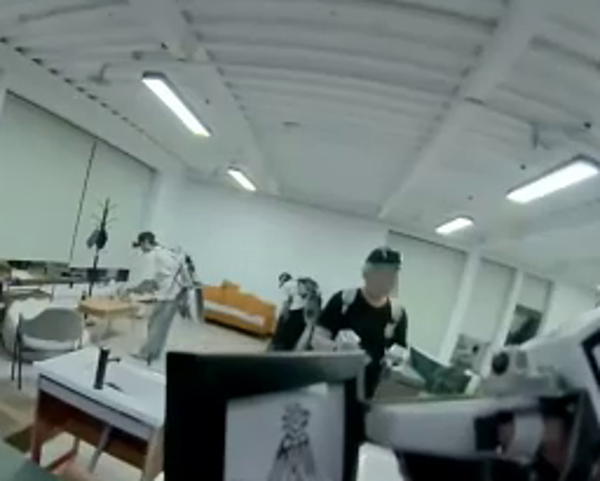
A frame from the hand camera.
Input: Looking at this photo, what's the depth of pixel <36, 301>?
Output: 3.00 meters
Input: What's the distance from my viewpoint to pixel <284, 55>?
Output: 2.63 meters
Input: Along the optical axis, what's the offset from pixel <48, 472> to pixel <376, 29>?
Output: 1.12 meters
Input: What depth does the camera see pixel <158, 355> at?
Output: 3.61 meters
Input: Estimate the distance from the camera to pixel <338, 36>.
Output: 2.30 meters
